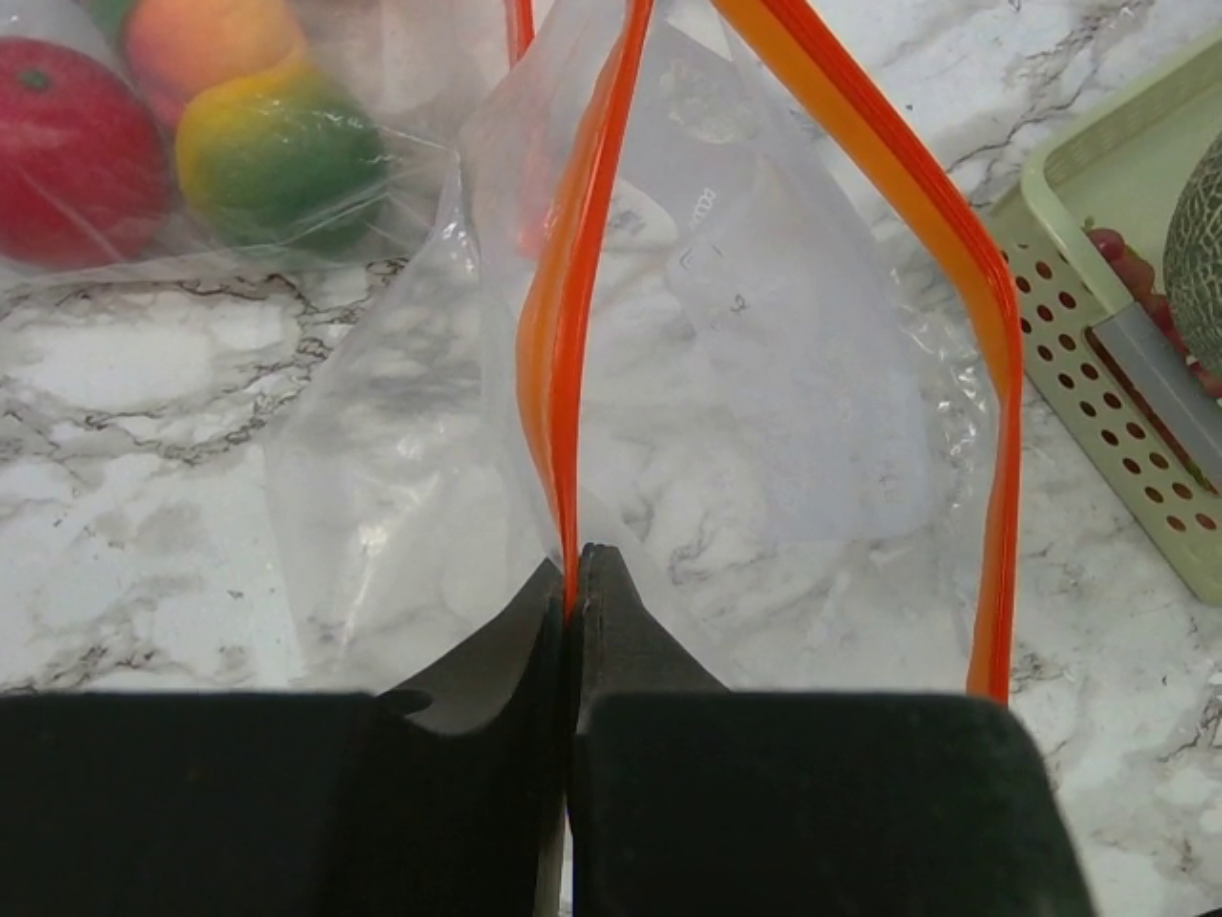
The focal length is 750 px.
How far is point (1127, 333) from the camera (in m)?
0.26
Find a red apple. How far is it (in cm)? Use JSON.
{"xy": [83, 153], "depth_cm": 26.3}
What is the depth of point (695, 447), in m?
0.32
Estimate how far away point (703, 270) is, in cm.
33.8
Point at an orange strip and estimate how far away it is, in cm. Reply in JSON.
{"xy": [829, 71], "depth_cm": 13.4}
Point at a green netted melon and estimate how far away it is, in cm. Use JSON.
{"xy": [1194, 329], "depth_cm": 23.9}
